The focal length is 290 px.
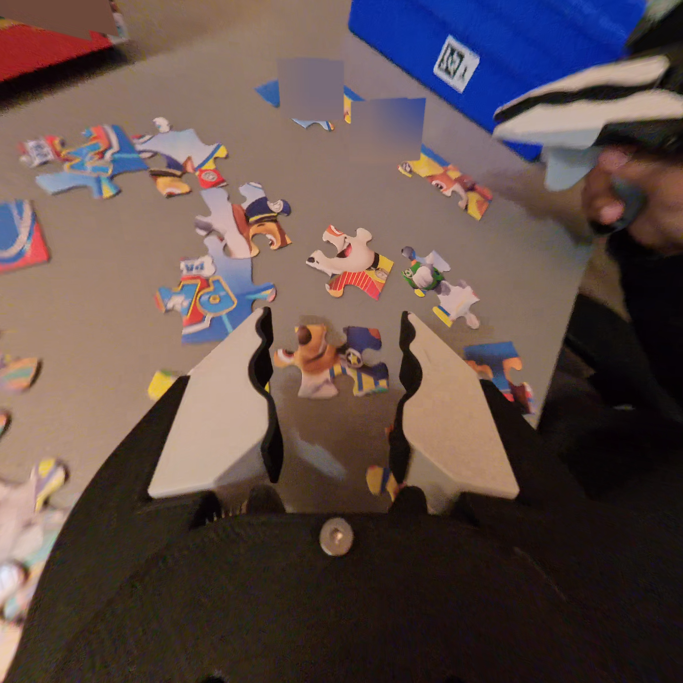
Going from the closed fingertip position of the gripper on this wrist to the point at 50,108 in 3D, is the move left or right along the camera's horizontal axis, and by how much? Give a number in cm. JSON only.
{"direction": "left", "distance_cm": 19.7}

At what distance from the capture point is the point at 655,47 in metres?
1.36

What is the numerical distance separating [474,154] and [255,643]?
1.309 feet

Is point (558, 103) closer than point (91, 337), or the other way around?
point (91, 337)

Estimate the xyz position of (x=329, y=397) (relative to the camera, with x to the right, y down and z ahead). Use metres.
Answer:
(-0.007, 0.034, 0.175)

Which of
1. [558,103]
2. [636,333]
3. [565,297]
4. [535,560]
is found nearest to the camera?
[535,560]

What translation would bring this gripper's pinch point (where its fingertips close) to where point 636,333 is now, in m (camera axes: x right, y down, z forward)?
(0.313, 0.006, 0.151)

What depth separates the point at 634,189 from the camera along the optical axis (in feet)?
0.75

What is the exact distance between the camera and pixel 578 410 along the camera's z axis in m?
0.26

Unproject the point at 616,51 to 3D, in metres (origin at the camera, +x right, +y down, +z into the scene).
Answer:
(0.230, -0.242, 0.240)

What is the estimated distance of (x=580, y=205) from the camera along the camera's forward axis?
33.3 cm

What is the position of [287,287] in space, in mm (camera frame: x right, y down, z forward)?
(-37, -37, 195)

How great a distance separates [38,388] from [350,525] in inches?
6.78

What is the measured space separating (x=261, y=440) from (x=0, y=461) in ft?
0.47

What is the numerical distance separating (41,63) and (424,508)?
1.086 feet

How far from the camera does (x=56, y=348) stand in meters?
0.15

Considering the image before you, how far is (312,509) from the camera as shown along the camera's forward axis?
0.15m

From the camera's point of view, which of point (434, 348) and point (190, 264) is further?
point (190, 264)

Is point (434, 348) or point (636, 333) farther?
point (636, 333)

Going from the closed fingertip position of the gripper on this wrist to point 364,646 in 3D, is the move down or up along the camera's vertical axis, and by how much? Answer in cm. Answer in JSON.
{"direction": "down", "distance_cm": 5.6}

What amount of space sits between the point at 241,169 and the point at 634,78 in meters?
0.28

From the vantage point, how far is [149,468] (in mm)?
65

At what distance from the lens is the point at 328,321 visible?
0.19 meters

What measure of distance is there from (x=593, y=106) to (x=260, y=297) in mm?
249

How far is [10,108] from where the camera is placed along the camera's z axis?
18.6cm

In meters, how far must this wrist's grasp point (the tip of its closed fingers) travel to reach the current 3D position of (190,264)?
0.11

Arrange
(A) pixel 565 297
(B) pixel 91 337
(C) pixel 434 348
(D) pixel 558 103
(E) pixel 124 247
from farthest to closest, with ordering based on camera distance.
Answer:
(A) pixel 565 297, (D) pixel 558 103, (E) pixel 124 247, (B) pixel 91 337, (C) pixel 434 348
